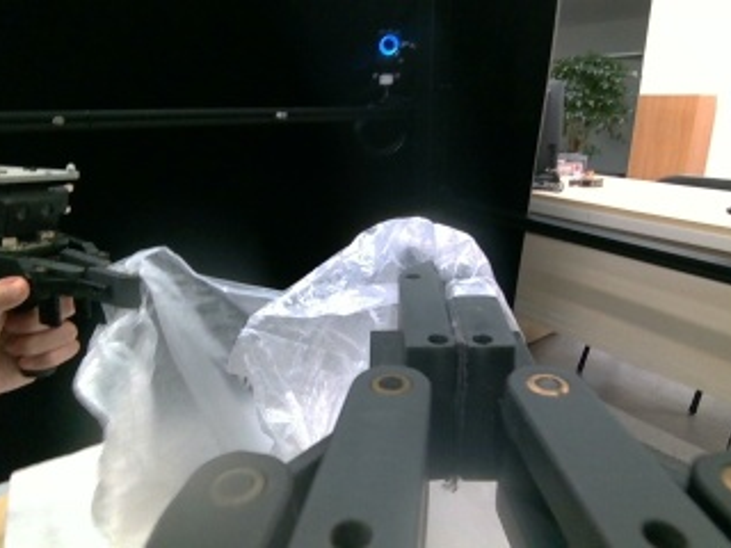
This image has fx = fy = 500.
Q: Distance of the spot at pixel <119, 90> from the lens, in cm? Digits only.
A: 125.4
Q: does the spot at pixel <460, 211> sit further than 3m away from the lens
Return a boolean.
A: false
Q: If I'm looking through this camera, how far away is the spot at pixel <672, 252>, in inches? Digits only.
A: 41.6
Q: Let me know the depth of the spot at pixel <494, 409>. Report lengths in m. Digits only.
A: 0.081
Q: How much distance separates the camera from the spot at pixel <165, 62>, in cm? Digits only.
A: 129.5
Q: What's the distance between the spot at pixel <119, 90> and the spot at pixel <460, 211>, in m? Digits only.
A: 1.001
